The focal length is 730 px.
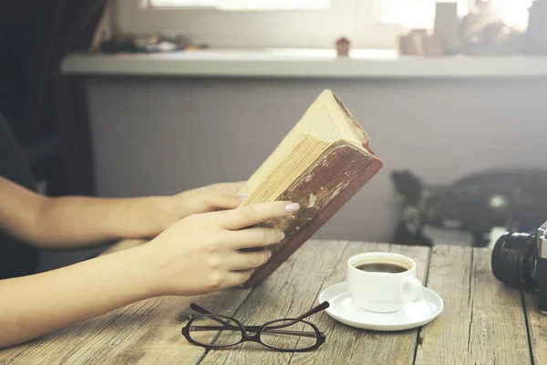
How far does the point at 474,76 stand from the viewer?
2.04m

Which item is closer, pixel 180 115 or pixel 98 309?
pixel 98 309

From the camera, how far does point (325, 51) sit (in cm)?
233

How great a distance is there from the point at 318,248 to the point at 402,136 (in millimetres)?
1039

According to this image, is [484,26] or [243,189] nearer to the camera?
[243,189]

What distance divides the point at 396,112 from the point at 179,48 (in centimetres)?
72

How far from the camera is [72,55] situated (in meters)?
2.33

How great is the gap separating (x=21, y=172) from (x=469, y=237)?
1259mm

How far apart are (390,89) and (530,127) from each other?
41 cm

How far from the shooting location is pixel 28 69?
2199mm

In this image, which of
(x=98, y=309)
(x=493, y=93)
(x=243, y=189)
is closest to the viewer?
(x=98, y=309)

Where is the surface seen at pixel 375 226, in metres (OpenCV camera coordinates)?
(0.32, 0.14, 2.28)

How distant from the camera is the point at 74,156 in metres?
2.35

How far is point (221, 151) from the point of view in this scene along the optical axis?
233 centimetres

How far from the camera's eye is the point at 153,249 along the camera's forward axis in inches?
34.7

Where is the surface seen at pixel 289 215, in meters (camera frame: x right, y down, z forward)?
(0.02, 0.04, 0.91)

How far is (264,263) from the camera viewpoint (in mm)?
963

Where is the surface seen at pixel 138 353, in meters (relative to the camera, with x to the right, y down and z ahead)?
(-0.15, 0.19, 0.82)

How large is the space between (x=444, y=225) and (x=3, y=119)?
126 cm

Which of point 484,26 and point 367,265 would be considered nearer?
point 367,265

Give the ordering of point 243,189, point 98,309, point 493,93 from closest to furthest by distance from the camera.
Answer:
point 98,309
point 243,189
point 493,93

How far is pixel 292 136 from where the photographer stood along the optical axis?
105 cm

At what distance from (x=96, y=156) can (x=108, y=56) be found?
34 cm
